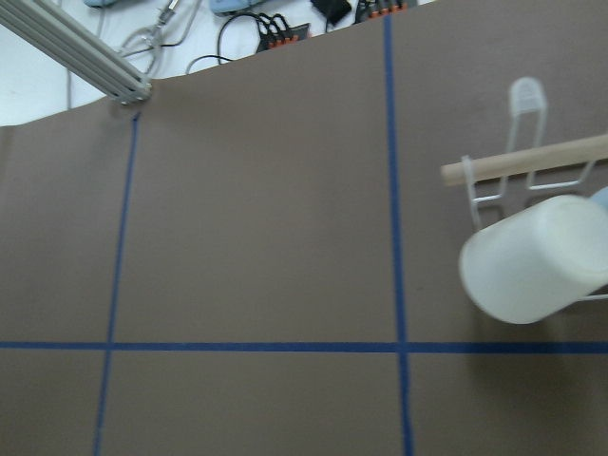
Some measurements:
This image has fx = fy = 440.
point 221,384 or point 450,263 farther away: Point 221,384.
point 545,249 range from camera: 28.8 cm.
depth to point 351,194: 51.2 cm.
camera-to-point 161,207 distance: 66.2 cm.
measured depth of point 26,181: 87.2 cm.
depth of point 26,441: 67.3 cm.
